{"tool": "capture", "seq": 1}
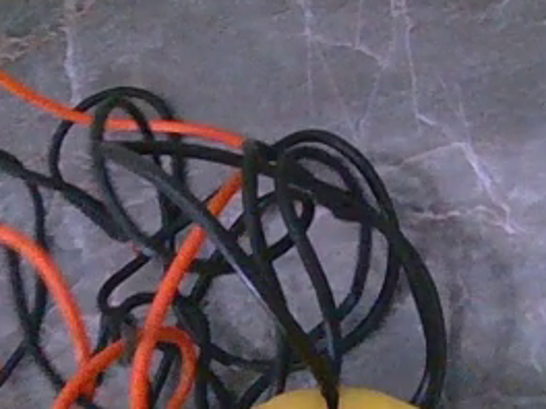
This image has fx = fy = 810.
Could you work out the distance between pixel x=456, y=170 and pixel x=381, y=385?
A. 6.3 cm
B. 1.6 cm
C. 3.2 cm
C. 3.2 cm
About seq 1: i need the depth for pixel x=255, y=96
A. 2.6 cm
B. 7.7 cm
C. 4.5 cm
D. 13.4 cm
D. 13.4 cm
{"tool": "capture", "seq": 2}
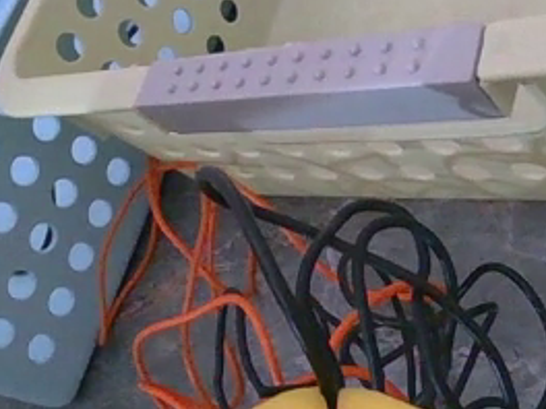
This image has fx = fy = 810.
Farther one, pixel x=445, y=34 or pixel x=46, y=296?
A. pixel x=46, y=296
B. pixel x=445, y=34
A. pixel x=46, y=296
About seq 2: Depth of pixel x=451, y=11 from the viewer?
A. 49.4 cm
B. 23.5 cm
B. 23.5 cm
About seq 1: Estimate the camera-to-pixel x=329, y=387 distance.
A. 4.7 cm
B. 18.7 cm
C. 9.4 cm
C. 9.4 cm
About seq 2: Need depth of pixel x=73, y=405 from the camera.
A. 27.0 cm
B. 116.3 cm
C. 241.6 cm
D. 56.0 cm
A. 27.0 cm
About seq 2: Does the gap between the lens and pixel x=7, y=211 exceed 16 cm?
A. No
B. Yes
B. Yes
